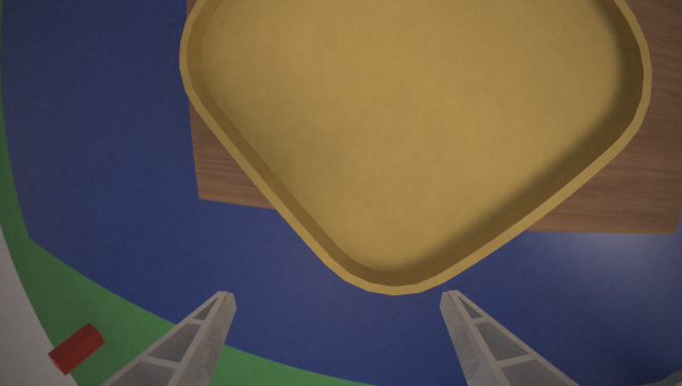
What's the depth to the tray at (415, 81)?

183 mm

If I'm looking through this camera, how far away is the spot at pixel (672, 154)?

146 mm

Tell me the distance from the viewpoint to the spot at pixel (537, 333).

220 mm

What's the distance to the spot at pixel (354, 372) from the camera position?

284 mm

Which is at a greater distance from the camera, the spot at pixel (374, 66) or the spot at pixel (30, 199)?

The spot at pixel (30, 199)

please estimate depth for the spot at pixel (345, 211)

224 mm

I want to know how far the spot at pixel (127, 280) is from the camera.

348 mm

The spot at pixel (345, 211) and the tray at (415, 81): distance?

98 mm

